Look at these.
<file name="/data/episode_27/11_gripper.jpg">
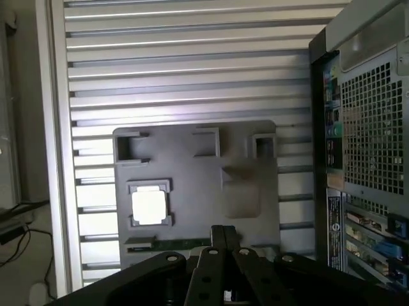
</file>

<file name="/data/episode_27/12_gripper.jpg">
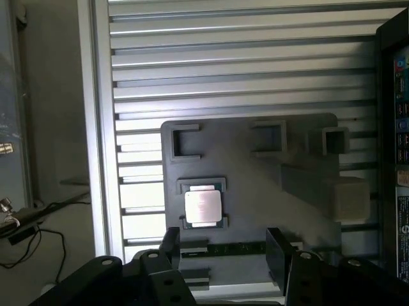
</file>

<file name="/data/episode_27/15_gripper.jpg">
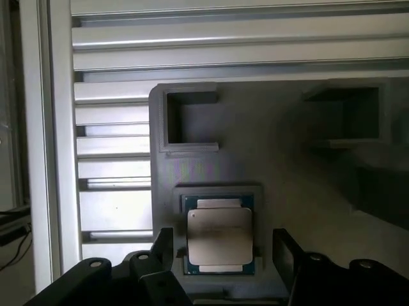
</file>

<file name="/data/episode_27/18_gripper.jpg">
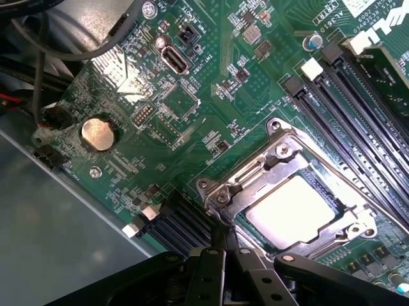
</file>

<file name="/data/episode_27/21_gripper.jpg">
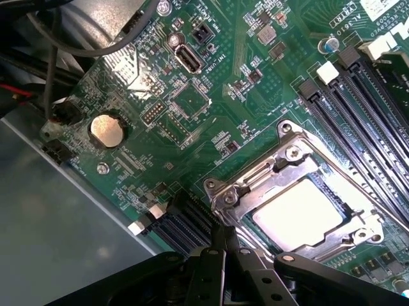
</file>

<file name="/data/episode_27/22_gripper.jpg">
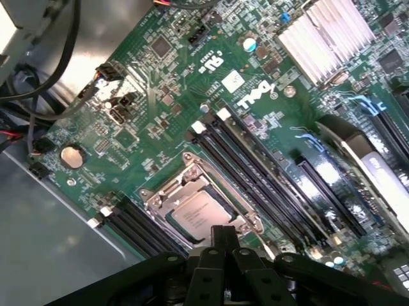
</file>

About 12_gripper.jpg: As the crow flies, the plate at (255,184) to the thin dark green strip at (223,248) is 85 millimetres.
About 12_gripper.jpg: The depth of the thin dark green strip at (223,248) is 295 millimetres.
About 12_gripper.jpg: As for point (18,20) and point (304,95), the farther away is point (18,20).
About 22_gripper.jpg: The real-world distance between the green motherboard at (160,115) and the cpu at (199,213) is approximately 92 millimetres.
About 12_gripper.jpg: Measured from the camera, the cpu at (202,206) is 289 millimetres away.
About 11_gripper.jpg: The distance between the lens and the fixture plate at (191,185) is 332 millimetres.
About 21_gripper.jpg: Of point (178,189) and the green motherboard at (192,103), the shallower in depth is the green motherboard at (192,103).
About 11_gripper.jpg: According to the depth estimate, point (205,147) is 329 millimetres from the camera.
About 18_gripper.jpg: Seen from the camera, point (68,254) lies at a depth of 183 millimetres.
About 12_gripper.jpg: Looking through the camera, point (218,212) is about 289 millimetres away.
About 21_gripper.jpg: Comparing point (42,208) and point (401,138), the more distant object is point (42,208).
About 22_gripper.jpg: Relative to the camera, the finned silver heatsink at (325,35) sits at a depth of 159 millimetres.
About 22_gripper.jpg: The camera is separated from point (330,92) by 181 millimetres.
